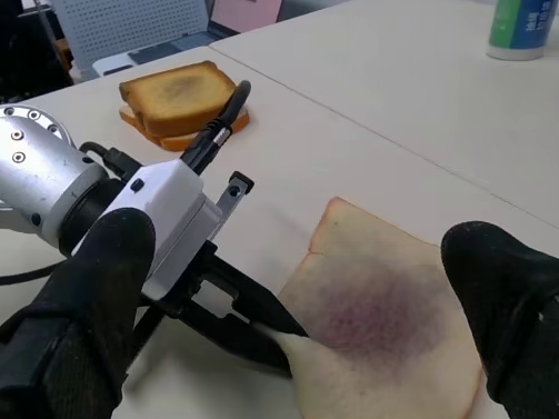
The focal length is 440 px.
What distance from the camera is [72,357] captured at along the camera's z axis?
0.061 metres

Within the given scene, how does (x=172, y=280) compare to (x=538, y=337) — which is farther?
(x=172, y=280)

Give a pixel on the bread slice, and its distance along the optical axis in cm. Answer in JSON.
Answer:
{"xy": [382, 362], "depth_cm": 21.2}

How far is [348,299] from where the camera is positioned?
0.798 ft

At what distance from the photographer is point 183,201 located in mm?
170

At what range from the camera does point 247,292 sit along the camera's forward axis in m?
0.218

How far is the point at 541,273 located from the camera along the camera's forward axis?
0.243ft

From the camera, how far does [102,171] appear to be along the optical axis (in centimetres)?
21.6

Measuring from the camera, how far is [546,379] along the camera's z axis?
2.77 inches

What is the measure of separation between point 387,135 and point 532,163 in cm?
11.7

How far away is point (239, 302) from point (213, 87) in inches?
11.48

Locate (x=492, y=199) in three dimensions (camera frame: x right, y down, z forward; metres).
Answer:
(0.152, -0.007, 0.319)

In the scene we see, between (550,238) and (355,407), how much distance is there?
176 millimetres

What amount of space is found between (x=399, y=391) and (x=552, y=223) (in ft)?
0.562

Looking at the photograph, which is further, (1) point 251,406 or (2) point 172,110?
(2) point 172,110

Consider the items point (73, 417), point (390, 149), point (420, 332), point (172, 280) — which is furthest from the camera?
point (390, 149)

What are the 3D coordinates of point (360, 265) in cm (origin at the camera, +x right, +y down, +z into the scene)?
(4.8, 3.3, 26.2)

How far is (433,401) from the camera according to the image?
19.5 centimetres
